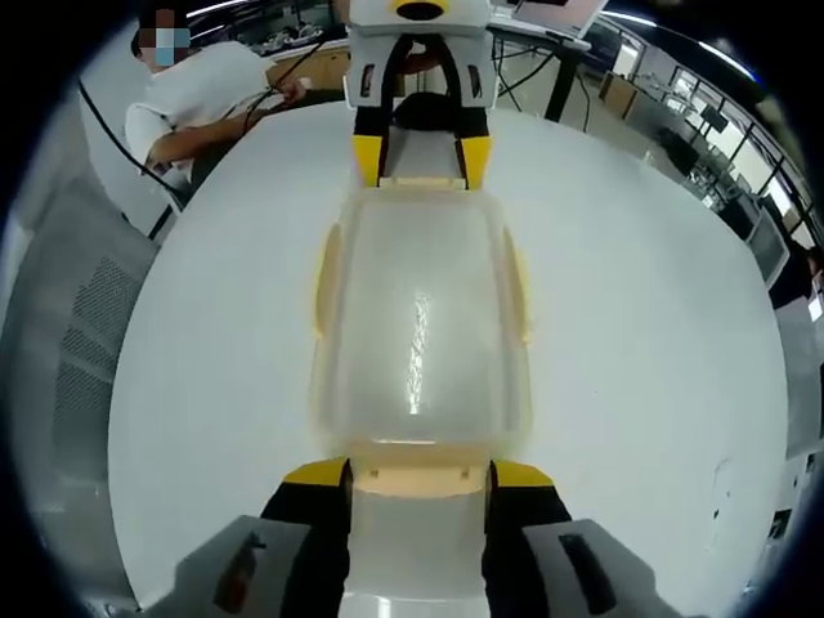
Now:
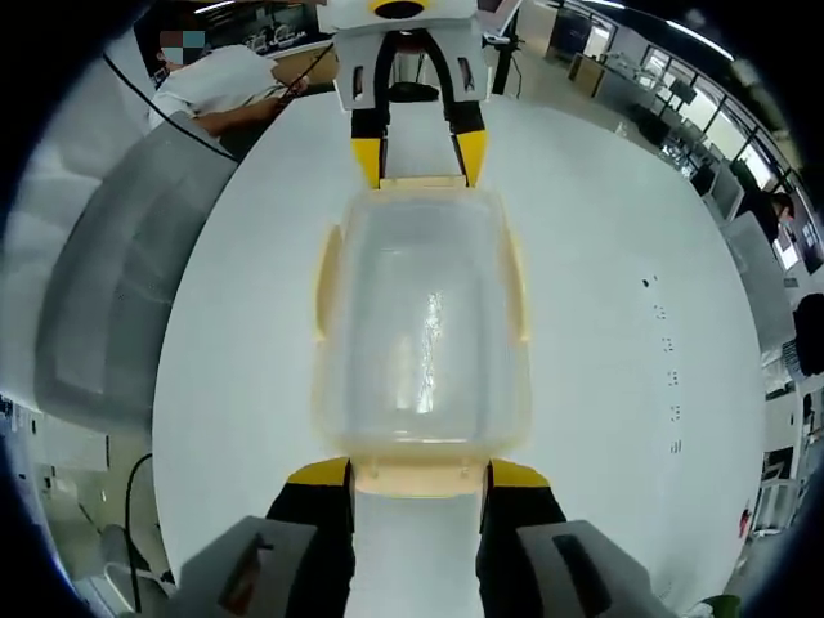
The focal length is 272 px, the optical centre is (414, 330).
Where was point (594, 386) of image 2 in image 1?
out of view
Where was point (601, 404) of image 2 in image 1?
out of view
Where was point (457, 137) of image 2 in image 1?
moved
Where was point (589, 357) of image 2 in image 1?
out of view
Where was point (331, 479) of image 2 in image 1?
on the gripper
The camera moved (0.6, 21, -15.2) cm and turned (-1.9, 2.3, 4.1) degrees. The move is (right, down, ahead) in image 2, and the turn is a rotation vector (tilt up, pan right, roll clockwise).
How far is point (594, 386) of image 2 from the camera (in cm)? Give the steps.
Same point in image 1: out of view, so can't triangulate
Depth ~ 21.1 cm
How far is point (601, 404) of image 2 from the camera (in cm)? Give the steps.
Same point in image 1: out of view, so can't triangulate
Depth ~ 20.5 cm
